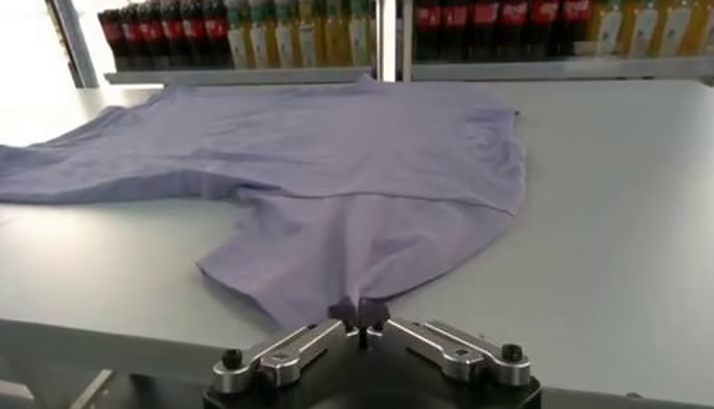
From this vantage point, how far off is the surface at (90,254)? 11 in
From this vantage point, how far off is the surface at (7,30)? 82 in
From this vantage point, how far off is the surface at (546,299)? 9 in
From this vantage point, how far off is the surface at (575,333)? 8 in
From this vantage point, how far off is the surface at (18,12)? 80 in
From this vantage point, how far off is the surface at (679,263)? 10 in
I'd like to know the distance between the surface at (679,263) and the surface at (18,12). 107 in
